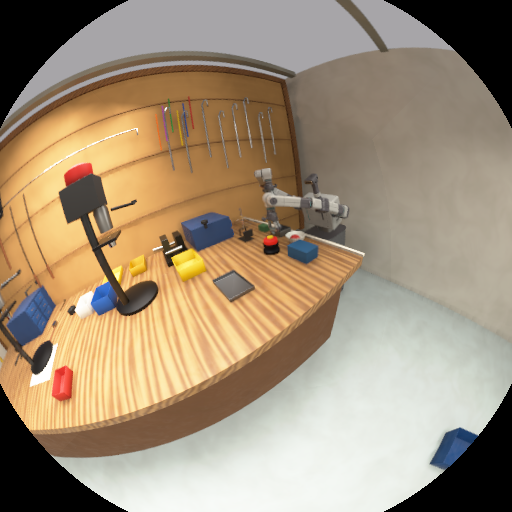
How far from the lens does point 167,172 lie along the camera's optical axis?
1371 millimetres

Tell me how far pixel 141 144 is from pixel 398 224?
2852 millimetres

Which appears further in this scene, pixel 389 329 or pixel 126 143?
pixel 389 329

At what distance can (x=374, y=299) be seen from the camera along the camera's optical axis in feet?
5.522

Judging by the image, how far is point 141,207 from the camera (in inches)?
52.58

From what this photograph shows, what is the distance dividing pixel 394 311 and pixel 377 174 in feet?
5.207

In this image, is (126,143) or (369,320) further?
(369,320)

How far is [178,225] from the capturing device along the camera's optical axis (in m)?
1.621

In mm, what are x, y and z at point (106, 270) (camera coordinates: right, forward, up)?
(-813, 688, -79)

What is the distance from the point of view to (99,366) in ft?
1.512

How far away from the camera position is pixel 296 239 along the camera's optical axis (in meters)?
1.224

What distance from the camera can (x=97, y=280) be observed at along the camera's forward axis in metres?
1.219

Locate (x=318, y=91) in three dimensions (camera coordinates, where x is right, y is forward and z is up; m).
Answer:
(0.836, 1.444, 2.200)

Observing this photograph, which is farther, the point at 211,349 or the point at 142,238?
the point at 142,238

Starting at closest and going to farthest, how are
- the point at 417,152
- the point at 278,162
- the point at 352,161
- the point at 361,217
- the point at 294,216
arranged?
the point at 417,152
the point at 352,161
the point at 361,217
the point at 278,162
the point at 294,216

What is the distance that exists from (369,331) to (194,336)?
63.64 inches

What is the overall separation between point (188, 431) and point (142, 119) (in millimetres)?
2591

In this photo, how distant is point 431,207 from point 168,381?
2474mm

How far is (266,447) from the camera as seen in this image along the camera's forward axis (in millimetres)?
655

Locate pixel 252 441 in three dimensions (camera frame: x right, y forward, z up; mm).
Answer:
(-25, 709, -1312)

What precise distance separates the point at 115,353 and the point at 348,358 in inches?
66.39

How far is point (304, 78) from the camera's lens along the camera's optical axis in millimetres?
1437

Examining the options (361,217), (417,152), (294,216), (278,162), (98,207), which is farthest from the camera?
(294,216)
